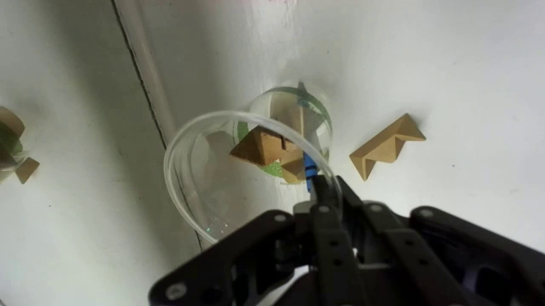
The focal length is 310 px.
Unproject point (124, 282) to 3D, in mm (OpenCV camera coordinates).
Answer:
(-228, 194, 473)

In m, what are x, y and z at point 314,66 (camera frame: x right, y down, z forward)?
(0.032, -0.071, 0.250)

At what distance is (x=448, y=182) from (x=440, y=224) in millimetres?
195

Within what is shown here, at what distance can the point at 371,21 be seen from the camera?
0.23 metres

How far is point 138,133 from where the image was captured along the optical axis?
31.8 centimetres

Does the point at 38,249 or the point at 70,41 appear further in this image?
the point at 38,249

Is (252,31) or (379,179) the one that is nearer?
(252,31)

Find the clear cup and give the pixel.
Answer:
[238, 178]

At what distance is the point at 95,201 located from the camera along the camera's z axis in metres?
0.39

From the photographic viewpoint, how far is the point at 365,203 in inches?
5.14

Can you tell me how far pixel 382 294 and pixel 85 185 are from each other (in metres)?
0.39

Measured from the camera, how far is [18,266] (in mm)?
505

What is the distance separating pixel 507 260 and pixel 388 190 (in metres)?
0.21

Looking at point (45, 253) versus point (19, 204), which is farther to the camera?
point (45, 253)

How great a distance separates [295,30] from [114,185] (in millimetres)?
272

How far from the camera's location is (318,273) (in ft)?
0.28

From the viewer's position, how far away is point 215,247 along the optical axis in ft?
0.34

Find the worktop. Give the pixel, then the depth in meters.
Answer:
(464, 183), 0.281 meters

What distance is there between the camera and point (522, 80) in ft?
0.75
